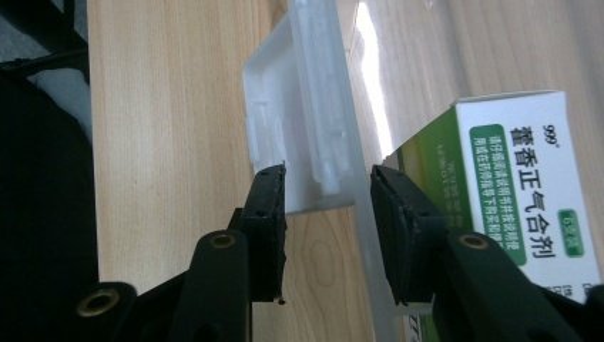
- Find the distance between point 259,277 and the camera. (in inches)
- roughly 3.0in
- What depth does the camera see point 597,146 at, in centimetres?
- roughly 17.0cm
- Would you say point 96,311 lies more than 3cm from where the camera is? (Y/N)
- Y
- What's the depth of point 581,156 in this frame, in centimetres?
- roughly 17.0cm
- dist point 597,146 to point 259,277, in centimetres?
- roughly 20.2cm
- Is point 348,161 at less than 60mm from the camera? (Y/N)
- N
